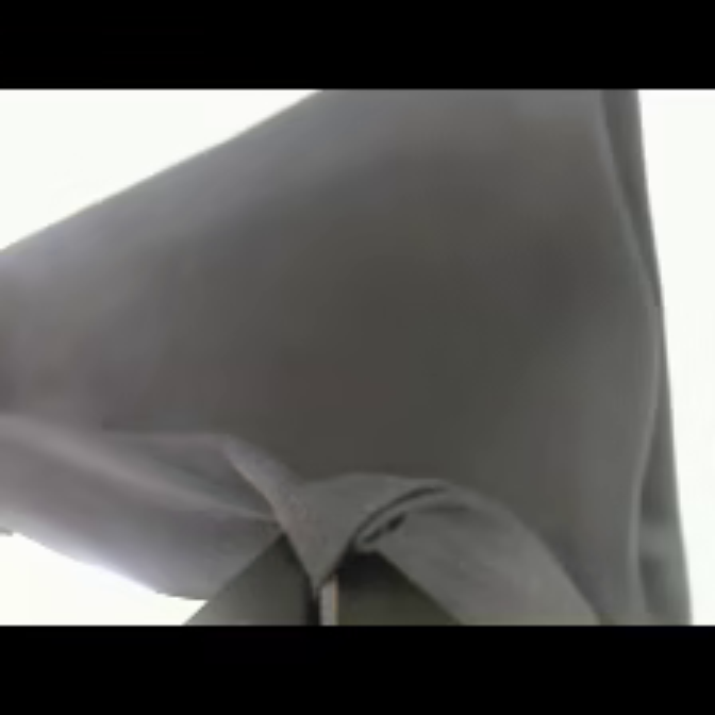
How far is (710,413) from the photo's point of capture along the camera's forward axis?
0.609 ft

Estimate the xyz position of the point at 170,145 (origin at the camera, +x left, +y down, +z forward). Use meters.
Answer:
(0.056, -0.101, 0.292)

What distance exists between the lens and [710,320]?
0.179 metres

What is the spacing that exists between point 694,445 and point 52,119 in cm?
30.5

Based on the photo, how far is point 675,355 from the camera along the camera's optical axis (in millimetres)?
187

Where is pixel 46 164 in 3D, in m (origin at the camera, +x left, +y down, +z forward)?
(0.130, -0.114, 0.360)

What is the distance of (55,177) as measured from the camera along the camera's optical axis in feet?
1.175

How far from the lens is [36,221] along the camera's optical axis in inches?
15.02

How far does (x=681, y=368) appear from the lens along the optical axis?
187mm

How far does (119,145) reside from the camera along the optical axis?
0.316 metres

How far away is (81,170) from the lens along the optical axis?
342 mm

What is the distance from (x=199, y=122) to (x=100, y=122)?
0.069 metres

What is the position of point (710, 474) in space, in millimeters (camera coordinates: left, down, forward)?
(-104, 20, 191)

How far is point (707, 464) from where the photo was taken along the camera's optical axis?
0.625ft
